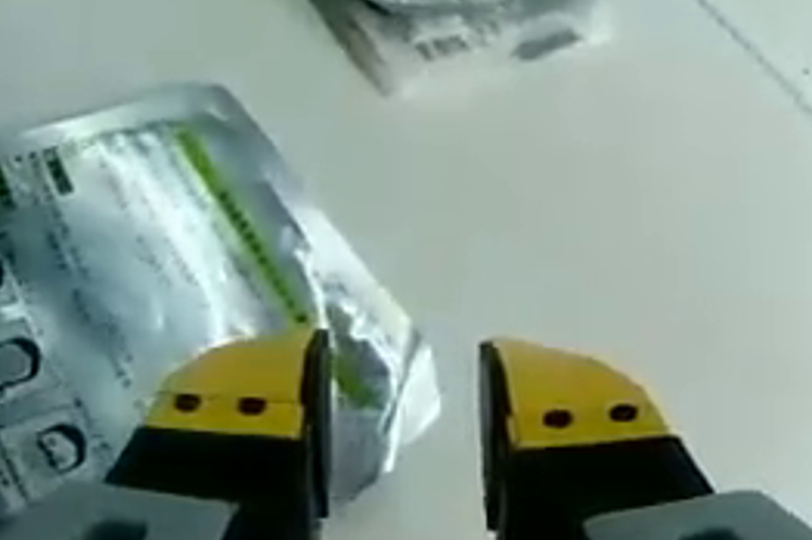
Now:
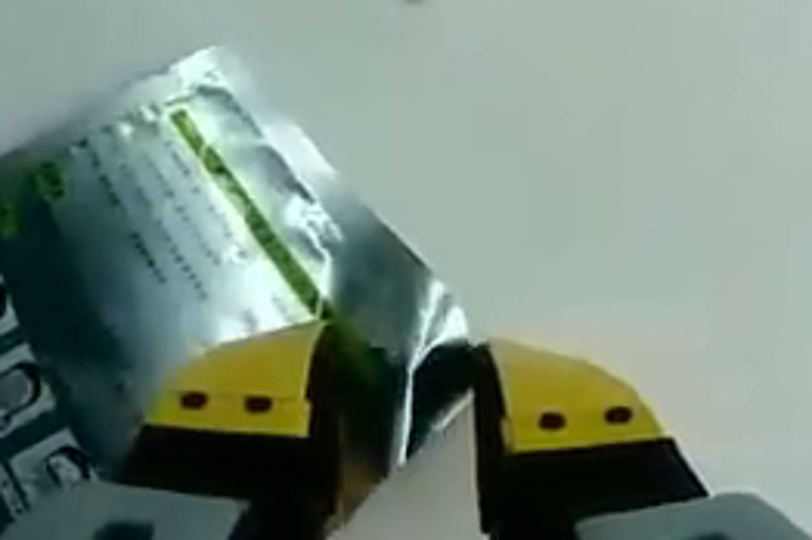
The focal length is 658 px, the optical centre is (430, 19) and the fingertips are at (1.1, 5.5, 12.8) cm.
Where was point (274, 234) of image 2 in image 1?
[268, 258]
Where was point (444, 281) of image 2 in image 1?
[412, 321]
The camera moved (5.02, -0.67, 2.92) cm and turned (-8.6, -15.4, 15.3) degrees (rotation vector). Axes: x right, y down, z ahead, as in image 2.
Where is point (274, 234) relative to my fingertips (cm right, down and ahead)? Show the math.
Match in image 1: (268, 258)
Lens distortion: noticeable, but triangulation still works here
Corrected for the turn = (268, 258) rotated by (8.6, 15.4, -15.3) degrees = (501, 158)
Parallax in x = 501 − 274 = 227 px
Pixels from centre = 501 − 430 = 71 px
Depth = (focal length × move right − pixels from centre × move ahead) ÷ parallax = (658 × 5.02 − 71 × 2.92) ÷ 227 = (3303.16 − 207.32) ÷ 227 = 3095.84 ÷ 227 = 13.6 cm
Right of the camera ≈ -3.4 cm
Down from the camera ≈ 4.7 cm
Offset = (right, down, depth) − fingertips = (-3.4, 4.7, 13.6) − (1.1, 5.5, 12.8) = (-4.5, -0.8, 0.8) cm
Is that point where the fingertips would close? maybe
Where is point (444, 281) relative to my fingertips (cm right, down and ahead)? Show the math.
Match in image 1: (412, 321)
Lens distortion: noticeable, but triangulation still works here
Corrected for the turn = (412, 321) rotated by (8.6, 15.4, -15.3) degrees = (654, 190)
Parallax in x = 654 − 444 = 210 px
Pixels from centre = 654 − 430 = 224 px
Depth = (focal length × move right − pixels from centre × move ahead) ÷ parallax = (658 × 5.02 − 224 × 2.92) ÷ 210 = (3303.16 − 654.08) ÷ 210 = 2649.08 ÷ 210 = 12.6 cm
Right of the camera ≈ 0.3 cm
Down from the camera ≈ 5.3 cm
Offset = (right, down, depth) − fingertips = (0.3, 5.3, 12.6) − (1.1, 5.5, 12.8) = (-0.8, -0.2, -0.2) cm
Is that point where the fingertips would close? yes
